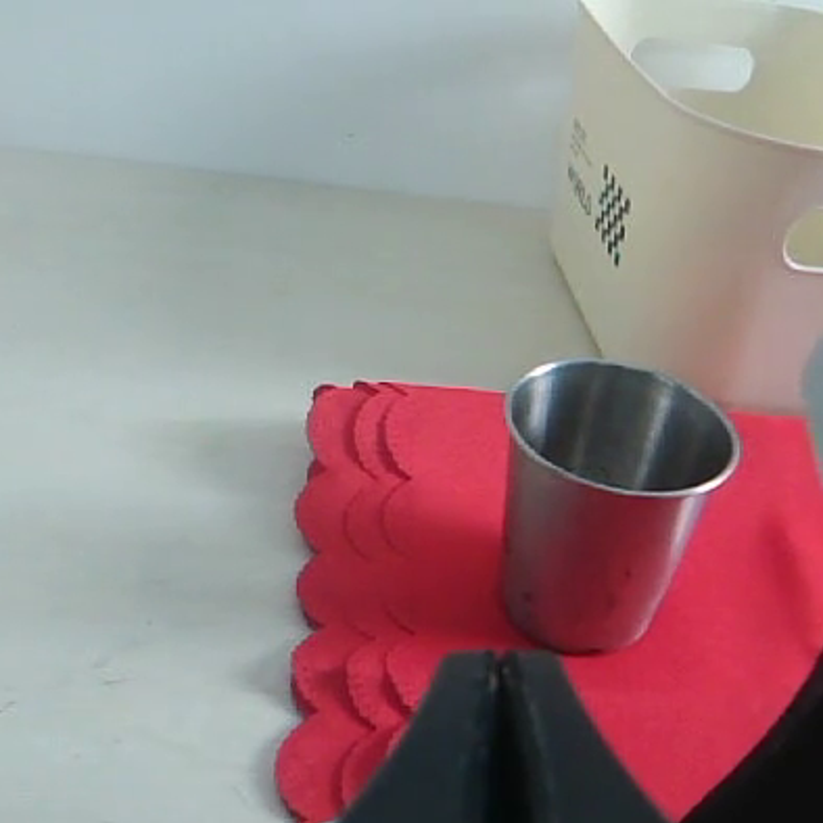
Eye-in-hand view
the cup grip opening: 0.061 m
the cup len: 0.096 m
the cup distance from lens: 0.362 m
